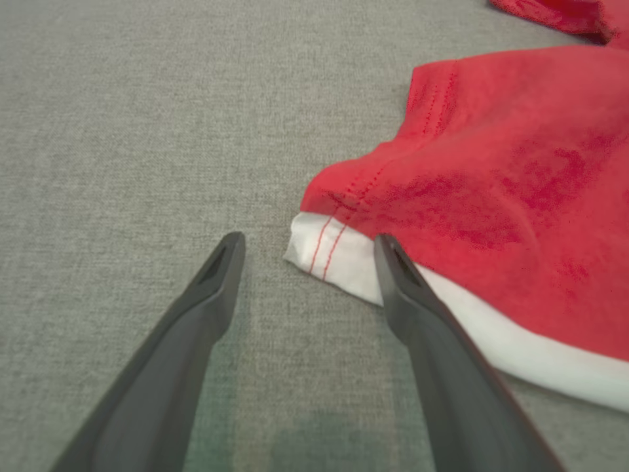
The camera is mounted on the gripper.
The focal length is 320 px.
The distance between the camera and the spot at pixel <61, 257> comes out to 0.110 metres.
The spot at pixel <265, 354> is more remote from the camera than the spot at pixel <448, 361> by 0.031 metres.
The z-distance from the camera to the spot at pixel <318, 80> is 0.157 metres.
